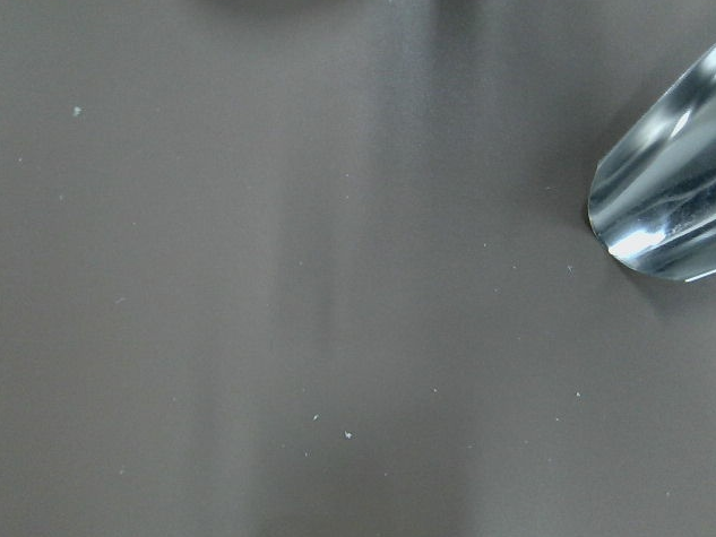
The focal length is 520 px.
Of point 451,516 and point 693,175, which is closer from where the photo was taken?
point 693,175

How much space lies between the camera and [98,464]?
0.29 meters

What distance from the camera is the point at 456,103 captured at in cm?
28.5

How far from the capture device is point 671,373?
0.26 m

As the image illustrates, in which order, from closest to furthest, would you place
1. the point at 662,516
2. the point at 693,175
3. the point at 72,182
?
the point at 693,175, the point at 662,516, the point at 72,182

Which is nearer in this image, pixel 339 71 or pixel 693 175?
pixel 693 175

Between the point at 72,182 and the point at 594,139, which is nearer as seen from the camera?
the point at 594,139

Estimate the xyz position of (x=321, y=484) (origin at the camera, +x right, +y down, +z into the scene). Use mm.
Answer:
(-19, 115, 278)

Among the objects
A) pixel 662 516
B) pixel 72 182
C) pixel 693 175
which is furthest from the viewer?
pixel 72 182

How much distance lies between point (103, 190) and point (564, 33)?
27.6cm

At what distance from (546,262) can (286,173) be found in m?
0.15

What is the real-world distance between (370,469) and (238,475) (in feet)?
0.24

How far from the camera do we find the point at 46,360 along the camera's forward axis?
303 millimetres

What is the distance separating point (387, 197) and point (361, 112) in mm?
51

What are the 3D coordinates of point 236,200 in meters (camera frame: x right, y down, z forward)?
(-0.069, -0.039, 0.297)

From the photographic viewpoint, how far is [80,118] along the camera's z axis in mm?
313

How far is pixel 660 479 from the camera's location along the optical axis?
257 millimetres

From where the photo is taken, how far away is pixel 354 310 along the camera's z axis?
0.931ft

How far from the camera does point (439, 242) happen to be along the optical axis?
281 millimetres

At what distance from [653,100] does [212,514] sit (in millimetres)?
323

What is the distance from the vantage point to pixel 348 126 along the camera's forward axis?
29.2 cm

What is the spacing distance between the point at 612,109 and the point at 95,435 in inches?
13.22

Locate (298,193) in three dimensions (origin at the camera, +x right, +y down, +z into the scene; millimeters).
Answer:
(-34, -42, 293)
